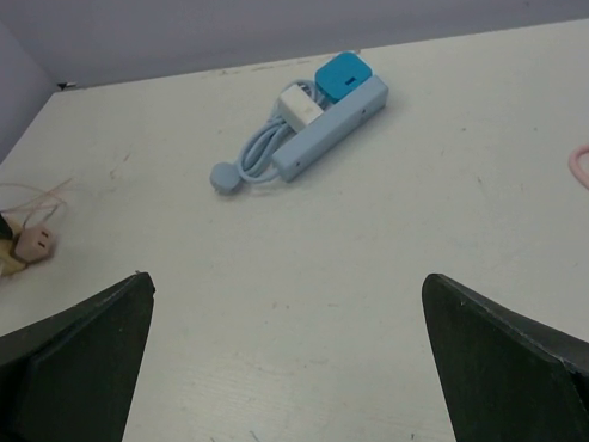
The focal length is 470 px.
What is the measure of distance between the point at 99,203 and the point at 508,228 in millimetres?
551

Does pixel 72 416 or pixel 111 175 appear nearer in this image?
pixel 72 416

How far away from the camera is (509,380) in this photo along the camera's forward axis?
9.1cm

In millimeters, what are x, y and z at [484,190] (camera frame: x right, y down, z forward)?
(198, -32, 491)

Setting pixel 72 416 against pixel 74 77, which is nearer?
pixel 72 416

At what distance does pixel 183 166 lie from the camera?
0.680 m

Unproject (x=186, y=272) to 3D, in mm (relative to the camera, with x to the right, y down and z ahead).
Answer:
(-128, 62, 557)

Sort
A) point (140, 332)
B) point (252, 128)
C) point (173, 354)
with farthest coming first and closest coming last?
point (252, 128) > point (173, 354) > point (140, 332)

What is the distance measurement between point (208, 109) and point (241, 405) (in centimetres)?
47.6

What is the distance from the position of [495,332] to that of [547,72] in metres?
0.569

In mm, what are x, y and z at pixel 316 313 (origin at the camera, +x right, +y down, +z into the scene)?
(21, 93, 471)

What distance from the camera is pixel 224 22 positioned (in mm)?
772

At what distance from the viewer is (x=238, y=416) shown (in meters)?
0.432

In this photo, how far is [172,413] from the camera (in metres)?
0.456

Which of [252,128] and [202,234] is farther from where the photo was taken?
[252,128]

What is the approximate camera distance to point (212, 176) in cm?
59.0

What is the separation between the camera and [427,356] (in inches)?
16.13

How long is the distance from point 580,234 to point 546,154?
0.340 ft

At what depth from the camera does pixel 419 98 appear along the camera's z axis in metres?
0.606

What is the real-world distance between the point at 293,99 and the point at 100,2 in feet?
1.509

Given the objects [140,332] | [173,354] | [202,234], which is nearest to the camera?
[140,332]

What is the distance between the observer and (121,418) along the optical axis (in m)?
0.121

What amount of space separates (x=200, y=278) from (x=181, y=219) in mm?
107
